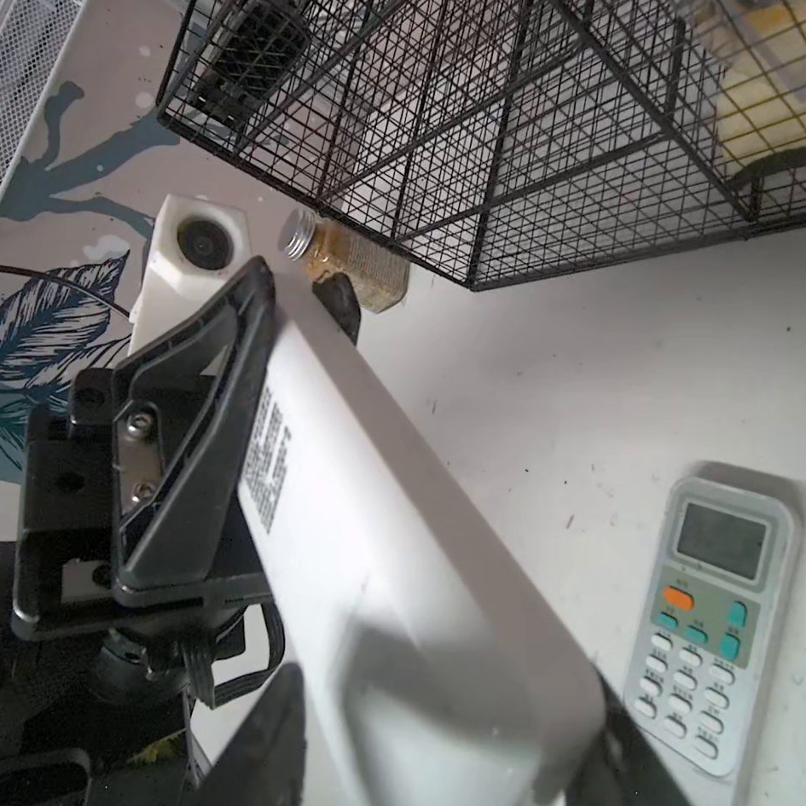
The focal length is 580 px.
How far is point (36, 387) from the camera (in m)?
0.586
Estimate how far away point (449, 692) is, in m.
0.076
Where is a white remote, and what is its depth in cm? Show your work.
Position in the image: (715, 606)
Edges: (635, 644), (771, 673)
Span in pixels = sqrt((771 - 635)^2 + (673 - 644)^2) = 139 px
Physical span ≈ 5.5 cm
Depth = focal length * physical span / span in pixels = 580 * 5.5 / 139 = 22.9 cm
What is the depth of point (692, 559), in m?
0.256
